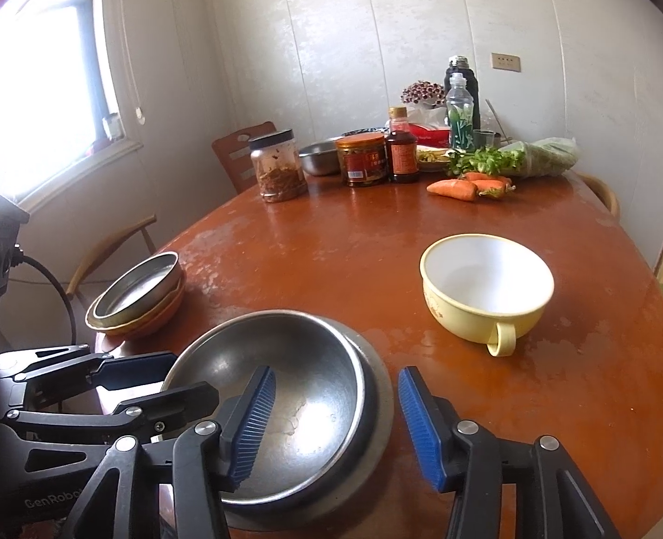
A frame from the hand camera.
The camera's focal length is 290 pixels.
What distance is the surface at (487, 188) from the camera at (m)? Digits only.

0.403

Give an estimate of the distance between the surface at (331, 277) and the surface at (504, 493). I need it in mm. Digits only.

260

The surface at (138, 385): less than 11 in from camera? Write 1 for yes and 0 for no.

1

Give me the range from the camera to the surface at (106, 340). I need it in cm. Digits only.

24.7

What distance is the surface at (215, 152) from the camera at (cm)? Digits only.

111.7

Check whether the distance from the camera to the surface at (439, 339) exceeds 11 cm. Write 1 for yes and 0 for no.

1

